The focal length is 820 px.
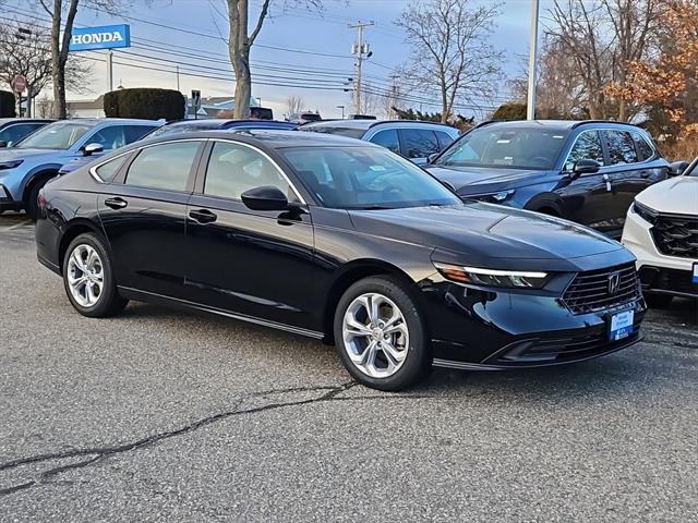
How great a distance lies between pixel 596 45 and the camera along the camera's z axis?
30.5 meters

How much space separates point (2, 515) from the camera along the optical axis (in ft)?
10.7

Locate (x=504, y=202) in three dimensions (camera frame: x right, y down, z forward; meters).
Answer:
(1.52, -0.58, 7.98)

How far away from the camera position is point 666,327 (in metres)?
6.85

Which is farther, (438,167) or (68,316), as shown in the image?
(438,167)

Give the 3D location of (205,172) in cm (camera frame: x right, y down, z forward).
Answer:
(-104, -64, 594)

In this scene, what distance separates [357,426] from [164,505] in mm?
1222

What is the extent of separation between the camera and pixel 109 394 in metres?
4.72

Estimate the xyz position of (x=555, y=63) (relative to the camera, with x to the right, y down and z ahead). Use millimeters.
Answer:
(9138, -8752, 36188)

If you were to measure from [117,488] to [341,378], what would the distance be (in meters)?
1.89

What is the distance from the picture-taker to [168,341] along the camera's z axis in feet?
19.5

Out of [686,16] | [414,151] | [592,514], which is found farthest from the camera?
[686,16]

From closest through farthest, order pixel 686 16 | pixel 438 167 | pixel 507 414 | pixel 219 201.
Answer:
pixel 507 414 < pixel 219 201 < pixel 438 167 < pixel 686 16

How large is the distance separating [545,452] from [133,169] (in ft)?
13.1

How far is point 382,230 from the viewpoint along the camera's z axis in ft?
16.2

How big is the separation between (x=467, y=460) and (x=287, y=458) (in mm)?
848

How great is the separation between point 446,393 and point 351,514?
165 centimetres

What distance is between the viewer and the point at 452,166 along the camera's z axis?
9.31 m

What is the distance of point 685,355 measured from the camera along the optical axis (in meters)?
5.88

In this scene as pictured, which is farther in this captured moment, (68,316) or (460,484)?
(68,316)

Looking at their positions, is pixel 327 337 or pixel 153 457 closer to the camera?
pixel 153 457

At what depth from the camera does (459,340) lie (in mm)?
4555

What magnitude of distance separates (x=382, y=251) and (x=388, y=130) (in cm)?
755
